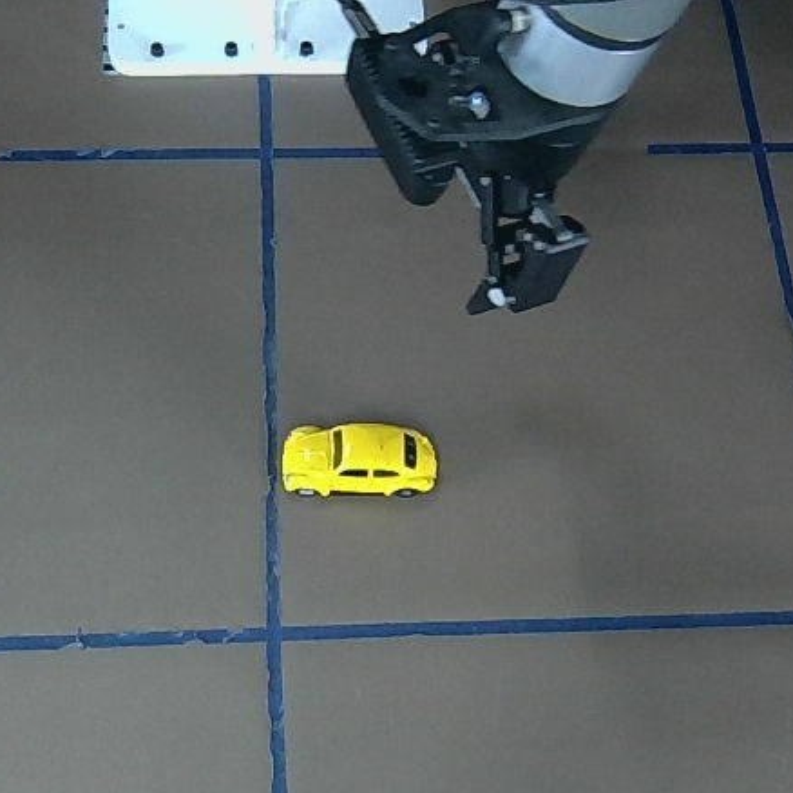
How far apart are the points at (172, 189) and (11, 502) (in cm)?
28.3
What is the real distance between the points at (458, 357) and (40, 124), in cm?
38.8
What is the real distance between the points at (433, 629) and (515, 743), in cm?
9.2
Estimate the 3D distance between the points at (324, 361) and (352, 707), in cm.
25.9
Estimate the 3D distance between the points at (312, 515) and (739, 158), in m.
0.469
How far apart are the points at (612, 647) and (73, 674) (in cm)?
35.9
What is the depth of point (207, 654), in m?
0.826
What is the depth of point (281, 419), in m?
0.898
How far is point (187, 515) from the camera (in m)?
0.869
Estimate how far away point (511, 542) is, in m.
0.871
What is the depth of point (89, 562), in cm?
84.7
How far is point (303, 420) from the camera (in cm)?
88.4
